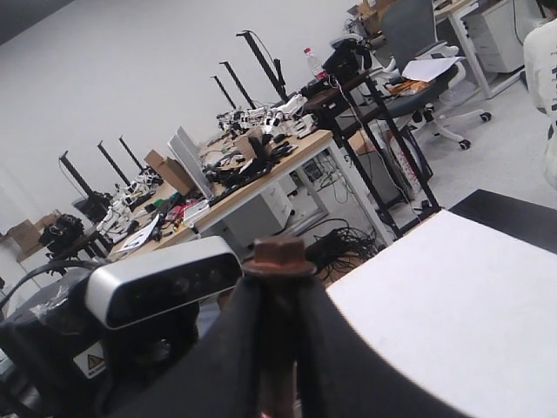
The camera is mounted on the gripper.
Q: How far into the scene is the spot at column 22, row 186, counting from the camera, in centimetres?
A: 482.5 centimetres
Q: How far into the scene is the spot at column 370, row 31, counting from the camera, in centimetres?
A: 462.2 centimetres
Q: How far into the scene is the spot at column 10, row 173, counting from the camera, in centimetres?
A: 478.7 centimetres
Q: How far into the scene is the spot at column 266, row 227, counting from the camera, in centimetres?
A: 329.3 centimetres
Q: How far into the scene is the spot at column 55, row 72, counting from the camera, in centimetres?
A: 468.2 centimetres
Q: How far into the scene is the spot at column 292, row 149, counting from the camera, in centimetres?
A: 191.3 centimetres
